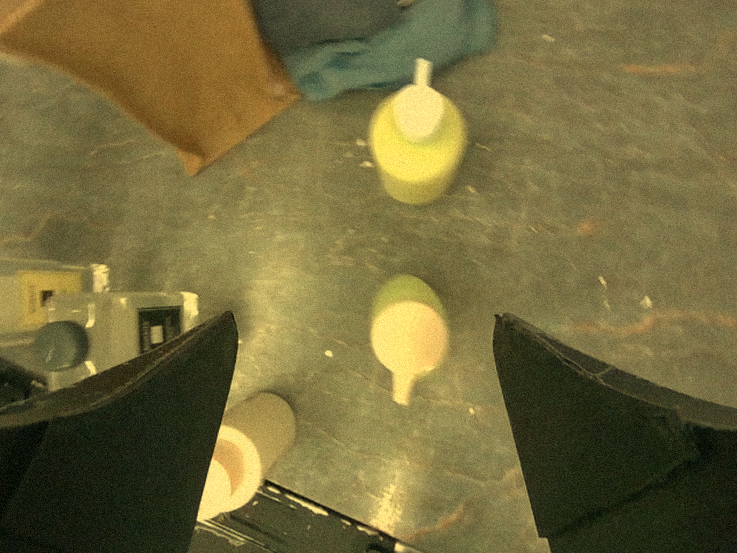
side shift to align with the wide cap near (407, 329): right: 0.027m
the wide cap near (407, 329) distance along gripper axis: 0.073m
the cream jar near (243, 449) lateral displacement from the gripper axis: left: 0.096m
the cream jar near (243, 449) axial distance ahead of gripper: 0.036m
